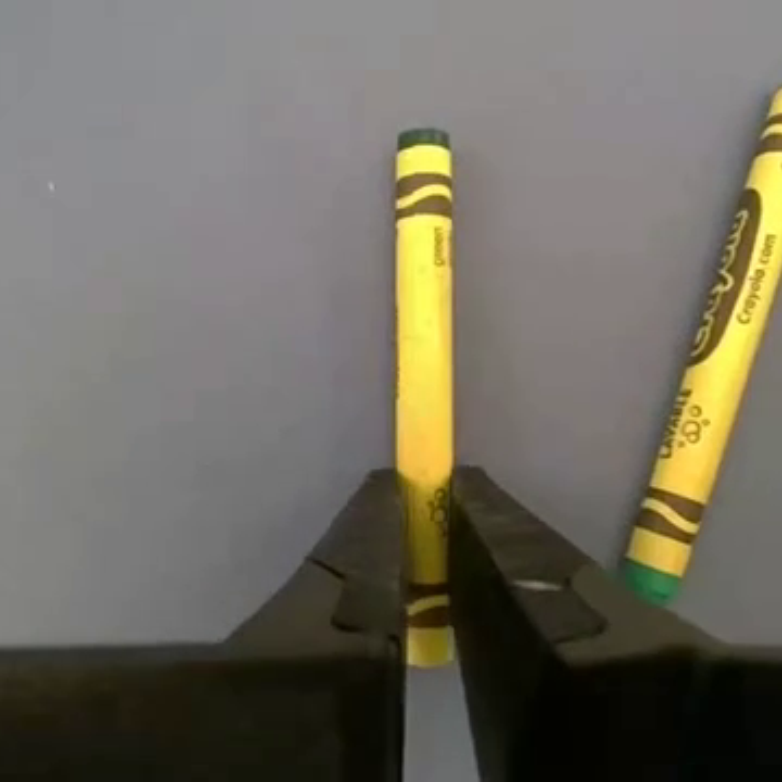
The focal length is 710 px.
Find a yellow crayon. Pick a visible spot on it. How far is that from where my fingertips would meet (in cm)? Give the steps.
Where the fingertips would meet: pixel (432, 508), depth ≈ 10.9 cm
Yellow crayon: pixel (424, 153), depth ≈ 10.6 cm
Forward = object depth − fingertip depth = 10.6 − 10.9 = -0.3 cm
Right of the fingertips ≈ -0.1 cm
Down from the fingertips ≈ -5.3 cm
Straight-line distance = √(forward² + right² + down²) = √((-0.3)² + (-0.1)² + (-5.3)²) = 5.3 cm
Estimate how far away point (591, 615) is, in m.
0.064
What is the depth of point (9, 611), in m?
0.113
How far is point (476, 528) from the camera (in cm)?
8.4
